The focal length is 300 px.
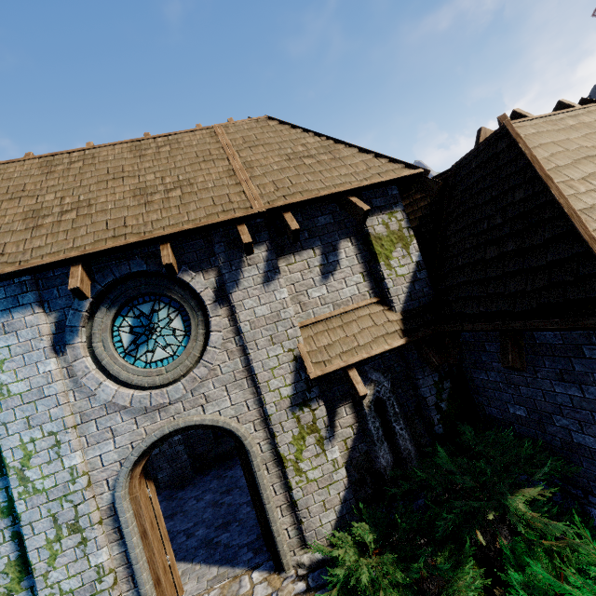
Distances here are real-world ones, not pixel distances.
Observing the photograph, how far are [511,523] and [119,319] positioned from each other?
6743 mm

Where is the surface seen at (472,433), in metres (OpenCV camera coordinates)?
(3.00, 2.33, 5.12)

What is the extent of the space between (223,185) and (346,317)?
3499 mm

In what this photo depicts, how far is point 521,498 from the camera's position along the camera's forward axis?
3.83m

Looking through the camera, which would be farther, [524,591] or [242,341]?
[242,341]

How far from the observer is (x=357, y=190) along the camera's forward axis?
5.64m

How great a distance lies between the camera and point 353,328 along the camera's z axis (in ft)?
18.5

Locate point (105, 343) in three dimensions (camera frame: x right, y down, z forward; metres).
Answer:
(-3.26, 0.77, 5.05)

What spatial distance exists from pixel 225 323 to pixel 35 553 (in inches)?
167

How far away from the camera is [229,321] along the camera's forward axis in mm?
5336

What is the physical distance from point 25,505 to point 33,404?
4.69ft

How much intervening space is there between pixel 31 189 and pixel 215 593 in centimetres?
806

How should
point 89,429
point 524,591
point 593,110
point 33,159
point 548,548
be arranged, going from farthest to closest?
point 33,159 > point 593,110 > point 89,429 > point 548,548 > point 524,591

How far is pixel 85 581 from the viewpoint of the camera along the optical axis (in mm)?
4395

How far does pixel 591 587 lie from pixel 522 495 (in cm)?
93

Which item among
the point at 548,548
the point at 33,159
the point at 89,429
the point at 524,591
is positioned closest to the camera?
the point at 524,591

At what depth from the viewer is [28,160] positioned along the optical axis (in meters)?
6.48

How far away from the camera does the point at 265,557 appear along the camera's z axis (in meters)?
5.38

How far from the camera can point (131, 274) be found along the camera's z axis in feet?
16.9

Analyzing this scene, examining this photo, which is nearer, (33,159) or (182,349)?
(182,349)

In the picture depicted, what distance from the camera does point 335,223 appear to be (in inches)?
238

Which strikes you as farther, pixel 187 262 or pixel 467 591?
pixel 187 262

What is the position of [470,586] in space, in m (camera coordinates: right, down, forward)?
(2.03, 3.39, 3.51)
